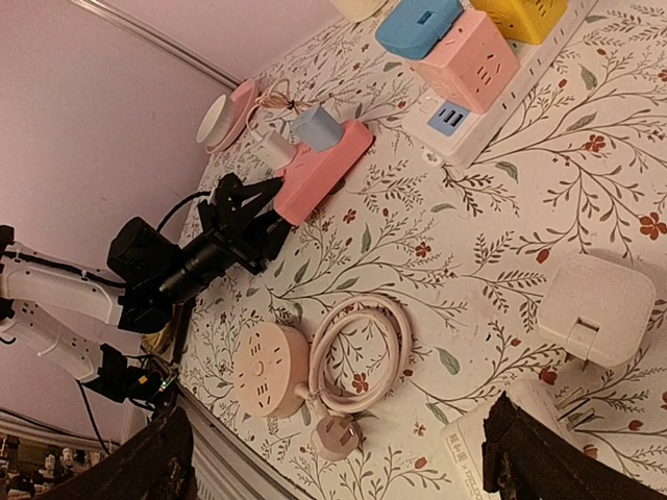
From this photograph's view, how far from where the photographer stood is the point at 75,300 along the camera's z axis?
0.360 m

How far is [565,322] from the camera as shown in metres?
0.164

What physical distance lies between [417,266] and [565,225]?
0.122 metres

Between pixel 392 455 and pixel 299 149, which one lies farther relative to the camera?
pixel 299 149

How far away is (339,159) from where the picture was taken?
0.371 metres

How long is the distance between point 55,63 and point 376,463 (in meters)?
0.986

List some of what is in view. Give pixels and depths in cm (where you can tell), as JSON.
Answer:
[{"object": "round pink power strip", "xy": [272, 371], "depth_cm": 32.4}, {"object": "white square adapter", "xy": [596, 307], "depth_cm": 15.6}, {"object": "coiled white cable", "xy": [361, 343]}]

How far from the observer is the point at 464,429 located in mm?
155

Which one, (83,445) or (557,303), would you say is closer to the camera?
(557,303)

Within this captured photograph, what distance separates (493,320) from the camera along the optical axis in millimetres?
222

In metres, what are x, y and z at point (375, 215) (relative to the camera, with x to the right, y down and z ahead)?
(0.039, -0.032, 0.341)

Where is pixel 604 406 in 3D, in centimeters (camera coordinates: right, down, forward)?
(15.4, 9.1, 14.9)

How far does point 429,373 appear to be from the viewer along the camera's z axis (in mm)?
243

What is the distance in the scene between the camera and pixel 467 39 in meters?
0.203

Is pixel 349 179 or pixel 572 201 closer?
pixel 572 201

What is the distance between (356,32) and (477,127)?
378 mm

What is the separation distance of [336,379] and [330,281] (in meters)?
0.098

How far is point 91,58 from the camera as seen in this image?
64.5 centimetres
